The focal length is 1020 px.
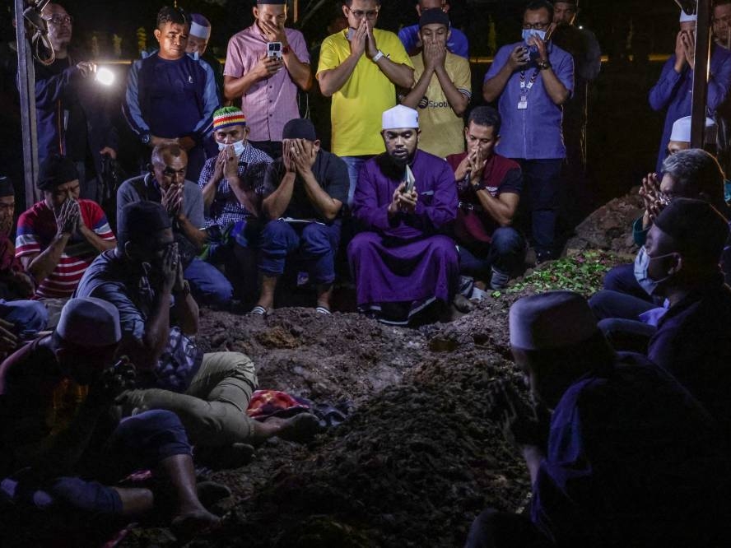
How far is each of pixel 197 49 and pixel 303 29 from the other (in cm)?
249

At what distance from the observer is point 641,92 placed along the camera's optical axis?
12.7m

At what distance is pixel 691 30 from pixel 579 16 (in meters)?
3.12

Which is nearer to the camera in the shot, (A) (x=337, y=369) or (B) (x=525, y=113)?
(A) (x=337, y=369)

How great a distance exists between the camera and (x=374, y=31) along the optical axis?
10181 mm

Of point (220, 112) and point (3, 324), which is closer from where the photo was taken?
point (3, 324)

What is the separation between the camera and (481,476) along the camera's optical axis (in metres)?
5.87

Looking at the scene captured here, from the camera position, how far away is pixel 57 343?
4.68 metres

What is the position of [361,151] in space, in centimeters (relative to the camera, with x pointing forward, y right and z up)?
(1022, -4, 122)

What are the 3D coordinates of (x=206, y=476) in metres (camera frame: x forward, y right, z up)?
(6.12, -0.95, -1.21)

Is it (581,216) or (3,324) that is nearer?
(3,324)

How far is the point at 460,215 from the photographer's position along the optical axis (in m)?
10.3

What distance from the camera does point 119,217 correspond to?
6.26 metres

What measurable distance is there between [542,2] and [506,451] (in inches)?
213

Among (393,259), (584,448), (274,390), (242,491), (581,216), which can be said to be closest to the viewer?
(584,448)

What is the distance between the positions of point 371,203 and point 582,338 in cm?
642

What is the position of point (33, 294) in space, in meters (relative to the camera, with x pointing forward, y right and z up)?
(8.19, -2.67, -0.17)

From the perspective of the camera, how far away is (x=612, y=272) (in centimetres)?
753

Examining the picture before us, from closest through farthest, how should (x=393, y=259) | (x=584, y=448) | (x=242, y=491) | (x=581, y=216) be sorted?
(x=584, y=448)
(x=242, y=491)
(x=393, y=259)
(x=581, y=216)

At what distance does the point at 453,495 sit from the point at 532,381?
5.99ft

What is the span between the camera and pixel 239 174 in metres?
9.90

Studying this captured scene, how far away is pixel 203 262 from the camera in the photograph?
31.5 feet

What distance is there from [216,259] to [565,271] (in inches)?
134
